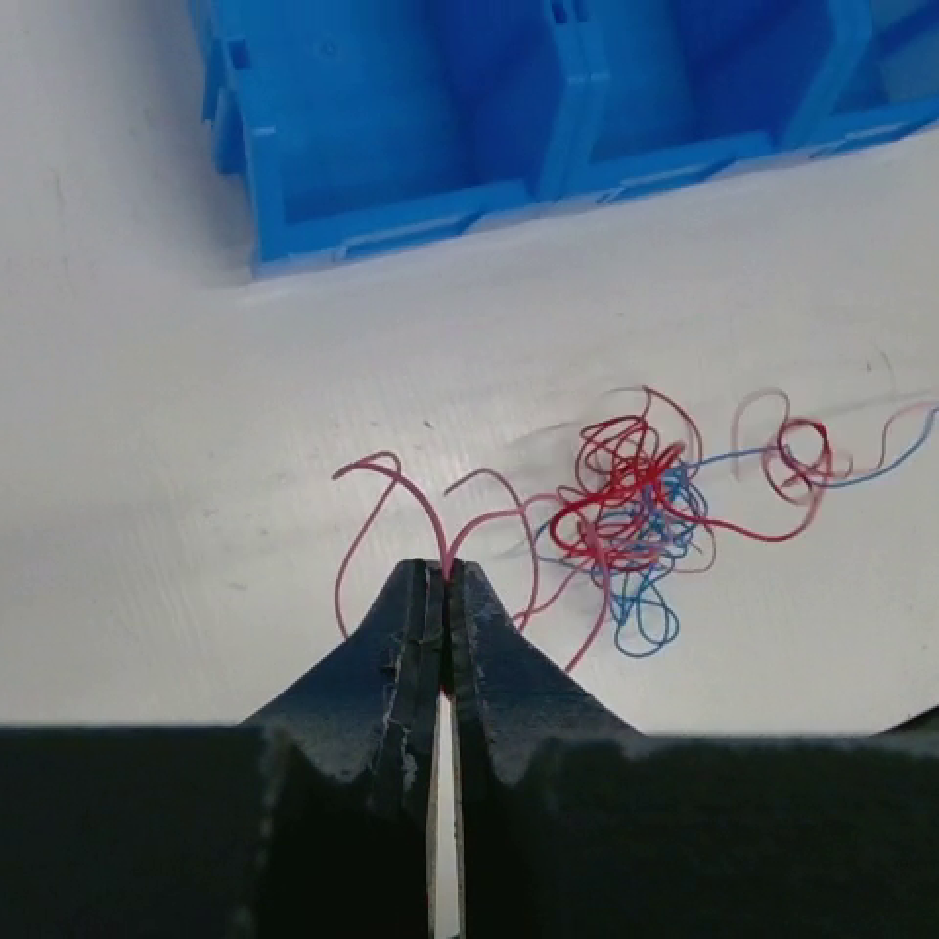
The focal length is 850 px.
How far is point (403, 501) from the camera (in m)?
0.464
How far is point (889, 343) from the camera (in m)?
0.562
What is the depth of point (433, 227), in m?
0.434
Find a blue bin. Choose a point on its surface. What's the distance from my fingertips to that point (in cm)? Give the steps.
Where the fingertips would meet: at (447, 574), depth ≈ 14.9 cm
Blue bin: at (392, 106), depth ≈ 46.5 cm
Forward = object depth - fingertip depth = 46.5 - 14.9 = 31.6 cm
Right of the fingertips ≈ -3.3 cm
Down from the fingertips ≈ -21.7 cm
Distance = √(forward² + right² + down²) = √(31.6² + (-3.3)² + (-21.7)²) = 38.5 cm
